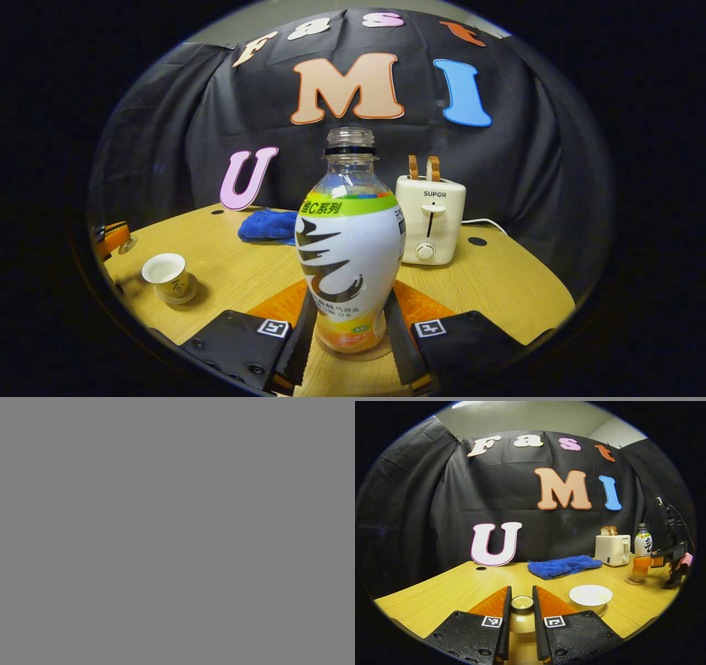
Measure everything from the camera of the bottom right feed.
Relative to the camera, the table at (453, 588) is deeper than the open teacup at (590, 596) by 4 inches.
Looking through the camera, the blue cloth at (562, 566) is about 16 inches away.
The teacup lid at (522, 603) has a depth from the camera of 4 inches.
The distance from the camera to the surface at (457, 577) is 13 inches.
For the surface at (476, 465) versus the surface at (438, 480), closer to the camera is the surface at (438, 480).
